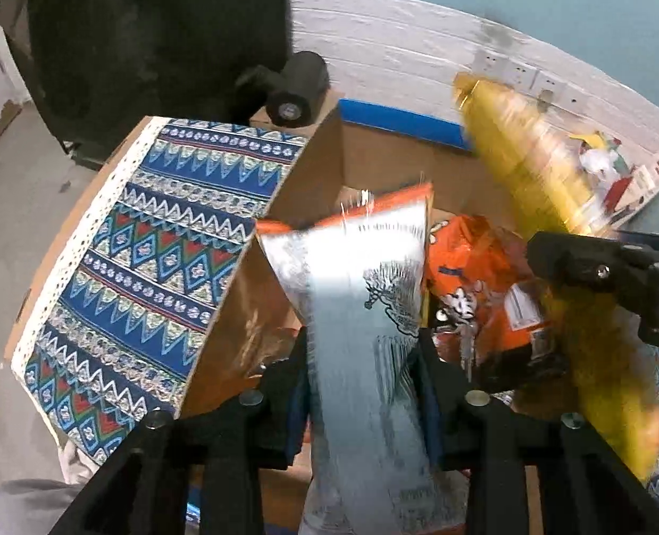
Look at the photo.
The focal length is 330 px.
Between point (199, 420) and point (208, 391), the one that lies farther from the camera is point (208, 391).
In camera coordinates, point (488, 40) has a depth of 58 cm.
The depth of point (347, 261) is 10 cm.
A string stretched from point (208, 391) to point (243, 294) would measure 6 cm.
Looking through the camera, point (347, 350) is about 9 cm away.
